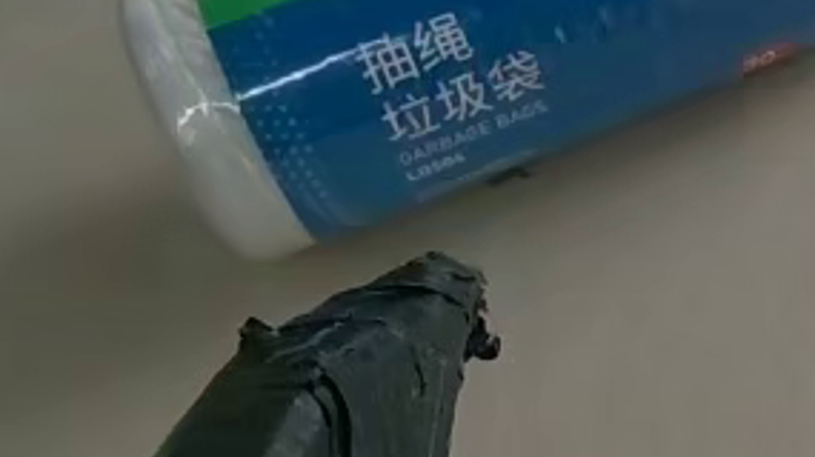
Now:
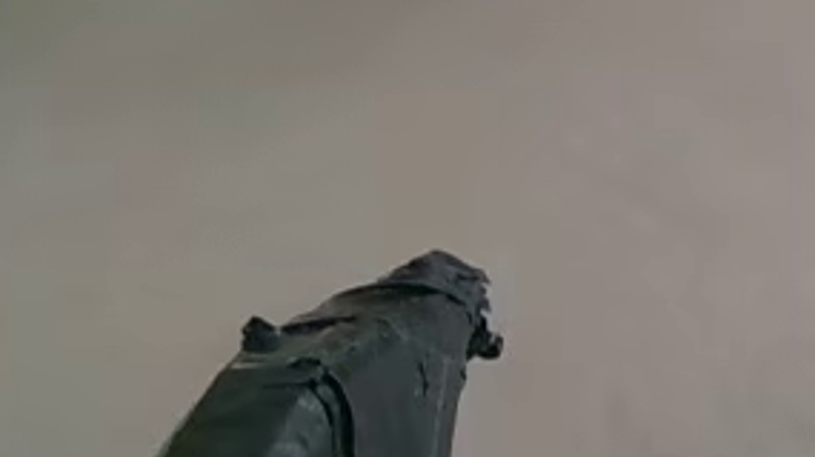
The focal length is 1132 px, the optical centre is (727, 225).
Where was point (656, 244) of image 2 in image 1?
out of view
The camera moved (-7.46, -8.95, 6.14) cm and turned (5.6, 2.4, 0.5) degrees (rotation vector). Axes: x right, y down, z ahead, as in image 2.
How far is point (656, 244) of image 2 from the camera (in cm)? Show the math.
In image 1: out of view, so can't triangulate
Depth: about 26.2 cm
